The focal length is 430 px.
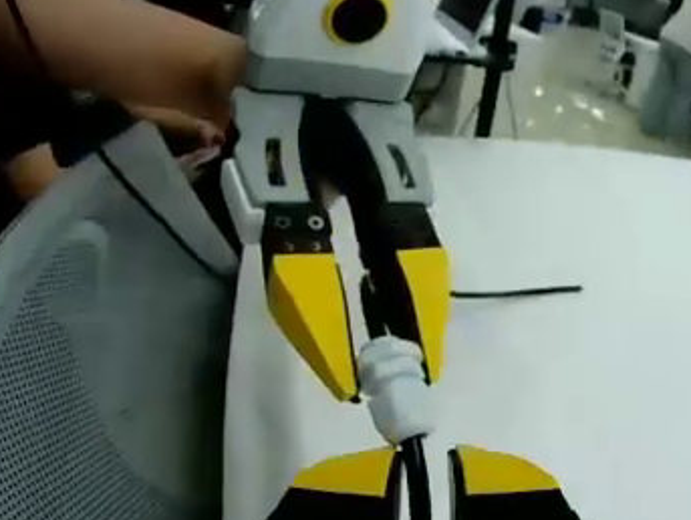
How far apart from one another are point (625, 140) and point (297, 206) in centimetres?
371.7

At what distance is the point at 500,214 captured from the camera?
0.50 meters

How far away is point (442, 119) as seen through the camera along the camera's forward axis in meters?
2.28

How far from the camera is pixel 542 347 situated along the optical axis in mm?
339

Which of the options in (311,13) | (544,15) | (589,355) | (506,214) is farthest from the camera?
(544,15)

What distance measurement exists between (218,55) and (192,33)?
1.19 inches

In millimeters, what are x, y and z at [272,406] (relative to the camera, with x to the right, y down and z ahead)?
(-55, 107, 299)

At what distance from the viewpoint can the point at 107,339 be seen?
0.836 ft

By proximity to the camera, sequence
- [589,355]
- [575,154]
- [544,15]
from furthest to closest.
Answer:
[544,15]
[575,154]
[589,355]

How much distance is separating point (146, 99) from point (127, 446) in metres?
0.23

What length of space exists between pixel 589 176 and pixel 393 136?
555 mm

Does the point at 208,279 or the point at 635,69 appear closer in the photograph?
the point at 208,279

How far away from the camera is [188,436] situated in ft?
0.90

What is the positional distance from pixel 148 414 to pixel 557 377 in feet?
1.03

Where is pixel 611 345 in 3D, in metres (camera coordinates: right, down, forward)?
(0.244, 0.083, 0.336)

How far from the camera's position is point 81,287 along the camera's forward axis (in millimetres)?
249

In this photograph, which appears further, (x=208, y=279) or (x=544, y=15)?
(x=544, y=15)

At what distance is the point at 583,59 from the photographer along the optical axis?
414.6cm

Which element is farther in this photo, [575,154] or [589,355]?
[575,154]

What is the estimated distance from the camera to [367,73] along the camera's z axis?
178mm

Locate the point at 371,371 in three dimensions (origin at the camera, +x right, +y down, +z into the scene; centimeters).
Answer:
(0.7, 3.4, 12.7)

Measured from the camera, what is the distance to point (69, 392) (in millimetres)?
211

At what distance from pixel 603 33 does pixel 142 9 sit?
5090 mm
